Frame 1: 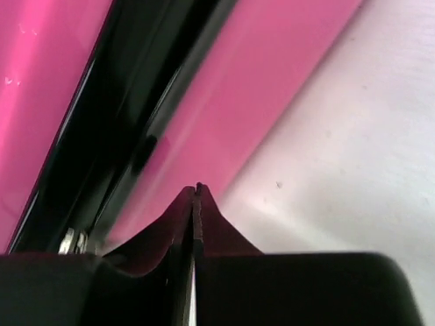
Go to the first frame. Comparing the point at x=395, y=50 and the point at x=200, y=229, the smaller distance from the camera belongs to the point at x=200, y=229.
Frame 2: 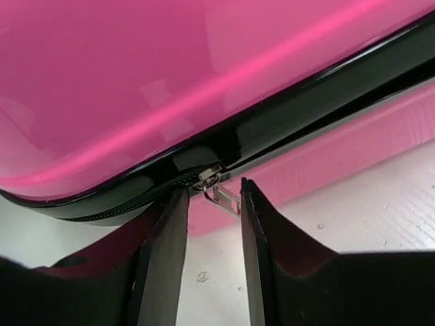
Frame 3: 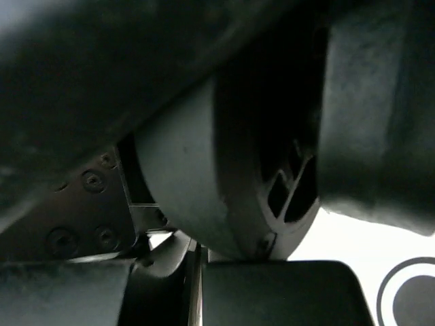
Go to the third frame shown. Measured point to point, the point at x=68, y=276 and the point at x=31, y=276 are 5 mm apart.
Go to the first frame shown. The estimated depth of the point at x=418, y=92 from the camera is 165 mm.
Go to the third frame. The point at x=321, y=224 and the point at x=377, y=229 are 47 mm apart.
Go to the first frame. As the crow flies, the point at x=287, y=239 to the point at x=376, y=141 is 74 mm.
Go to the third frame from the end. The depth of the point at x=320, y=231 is 193 mm.
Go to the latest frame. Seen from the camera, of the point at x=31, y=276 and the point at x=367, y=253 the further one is the point at x=367, y=253.
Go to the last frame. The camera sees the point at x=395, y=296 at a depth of 180 mm.
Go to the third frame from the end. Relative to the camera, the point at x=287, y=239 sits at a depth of 205 mm.
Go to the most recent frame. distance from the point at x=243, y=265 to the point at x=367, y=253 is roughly 214 mm
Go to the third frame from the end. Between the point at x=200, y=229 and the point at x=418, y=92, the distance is 133 mm.
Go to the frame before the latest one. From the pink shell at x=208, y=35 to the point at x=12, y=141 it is 62 mm.
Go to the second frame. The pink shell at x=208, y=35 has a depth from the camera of 94 mm.
